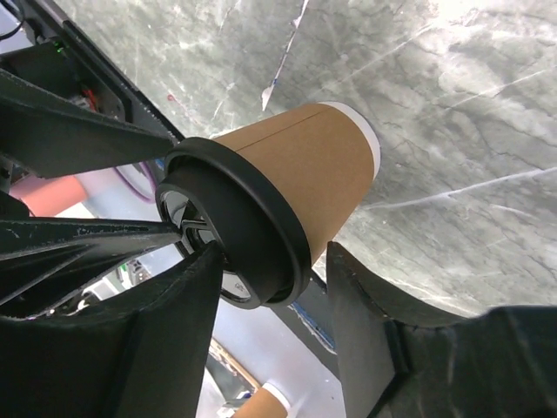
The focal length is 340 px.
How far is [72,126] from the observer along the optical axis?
0.503 ft

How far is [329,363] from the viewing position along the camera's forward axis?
384 millimetres

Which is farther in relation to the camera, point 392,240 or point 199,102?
point 199,102

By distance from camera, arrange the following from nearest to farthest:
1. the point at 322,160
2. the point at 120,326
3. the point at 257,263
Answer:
the point at 120,326, the point at 257,263, the point at 322,160

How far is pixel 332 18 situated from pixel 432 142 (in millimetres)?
80

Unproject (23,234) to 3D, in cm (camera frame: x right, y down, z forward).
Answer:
(-9.3, 1.0, 12.1)

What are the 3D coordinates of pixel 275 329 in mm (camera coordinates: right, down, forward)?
(-12, 158, 441)

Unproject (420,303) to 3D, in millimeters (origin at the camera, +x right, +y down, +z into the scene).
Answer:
(33, 24, 84)

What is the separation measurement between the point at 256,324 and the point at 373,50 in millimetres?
404

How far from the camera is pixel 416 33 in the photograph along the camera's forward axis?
0.487 ft

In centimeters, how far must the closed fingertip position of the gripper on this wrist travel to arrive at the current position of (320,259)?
15.1

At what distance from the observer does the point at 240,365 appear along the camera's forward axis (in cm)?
67.2

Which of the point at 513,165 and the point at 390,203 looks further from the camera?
the point at 390,203

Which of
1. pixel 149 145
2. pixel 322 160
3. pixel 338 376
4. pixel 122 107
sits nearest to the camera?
pixel 322 160

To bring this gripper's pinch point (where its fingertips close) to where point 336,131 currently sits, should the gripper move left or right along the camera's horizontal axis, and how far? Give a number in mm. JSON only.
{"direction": "right", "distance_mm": 31}

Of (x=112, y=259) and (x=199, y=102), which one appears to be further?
(x=199, y=102)

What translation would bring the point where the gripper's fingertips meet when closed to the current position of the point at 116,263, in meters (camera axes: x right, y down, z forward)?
(-0.075, 0.008, 0.013)

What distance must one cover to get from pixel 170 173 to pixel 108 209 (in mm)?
619

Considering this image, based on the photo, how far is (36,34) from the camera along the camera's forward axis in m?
0.399

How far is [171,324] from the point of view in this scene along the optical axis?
0.087m

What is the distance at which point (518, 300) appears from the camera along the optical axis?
187 mm

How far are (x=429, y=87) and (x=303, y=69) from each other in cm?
7.4

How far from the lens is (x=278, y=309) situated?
39.5 centimetres

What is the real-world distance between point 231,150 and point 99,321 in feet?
0.290

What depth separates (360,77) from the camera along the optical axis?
177mm

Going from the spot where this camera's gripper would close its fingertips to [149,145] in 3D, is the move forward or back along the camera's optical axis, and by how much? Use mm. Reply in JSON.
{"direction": "forward", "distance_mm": 27}

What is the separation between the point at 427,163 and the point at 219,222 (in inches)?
4.53
